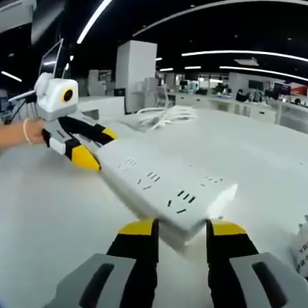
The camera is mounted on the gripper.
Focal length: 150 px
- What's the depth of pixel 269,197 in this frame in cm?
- 15.5 cm.
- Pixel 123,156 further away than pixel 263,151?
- No.
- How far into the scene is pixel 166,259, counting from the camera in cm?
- 10.9 cm.
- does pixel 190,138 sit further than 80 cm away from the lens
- No.
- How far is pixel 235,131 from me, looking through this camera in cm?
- 44.8 cm.
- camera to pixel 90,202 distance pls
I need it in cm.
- 17.4 cm.
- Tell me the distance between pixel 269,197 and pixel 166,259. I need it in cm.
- 15.5 cm.
